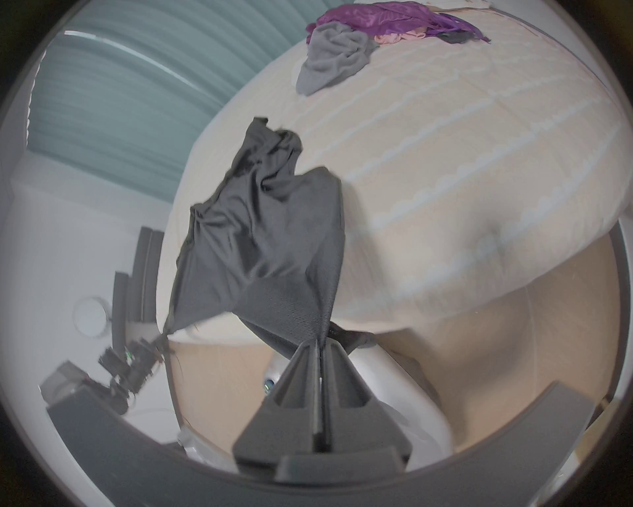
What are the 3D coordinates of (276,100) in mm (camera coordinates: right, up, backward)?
(-120, 461, -398)

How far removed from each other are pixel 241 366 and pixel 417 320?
1.022 m

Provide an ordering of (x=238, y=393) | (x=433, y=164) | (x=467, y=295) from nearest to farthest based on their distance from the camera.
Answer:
1. (x=467, y=295)
2. (x=433, y=164)
3. (x=238, y=393)

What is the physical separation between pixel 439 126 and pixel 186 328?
26.58 inches

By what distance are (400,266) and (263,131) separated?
1.125 feet

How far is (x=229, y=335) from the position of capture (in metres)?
0.289

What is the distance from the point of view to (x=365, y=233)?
0.612ft

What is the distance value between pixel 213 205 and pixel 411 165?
46.3 centimetres

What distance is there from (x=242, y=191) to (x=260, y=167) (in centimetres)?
6.7

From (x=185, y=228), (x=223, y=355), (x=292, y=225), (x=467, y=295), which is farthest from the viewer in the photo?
(x=223, y=355)

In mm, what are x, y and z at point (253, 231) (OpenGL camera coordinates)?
(-104, 36, -270)

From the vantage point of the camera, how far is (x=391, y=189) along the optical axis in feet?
0.586

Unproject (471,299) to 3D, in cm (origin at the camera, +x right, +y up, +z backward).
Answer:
(15.4, -4.5, -13.0)

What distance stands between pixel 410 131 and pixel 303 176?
162 mm

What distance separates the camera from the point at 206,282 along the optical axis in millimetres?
344

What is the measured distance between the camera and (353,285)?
182mm

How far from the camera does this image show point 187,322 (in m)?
0.363

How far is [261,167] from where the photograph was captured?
0.310 metres

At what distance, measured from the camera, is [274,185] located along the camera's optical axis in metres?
0.279

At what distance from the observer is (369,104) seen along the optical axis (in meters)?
0.215

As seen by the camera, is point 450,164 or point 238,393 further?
point 238,393

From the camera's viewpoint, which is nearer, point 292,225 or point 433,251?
point 433,251

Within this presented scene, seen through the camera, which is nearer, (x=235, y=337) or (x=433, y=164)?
(x=433, y=164)
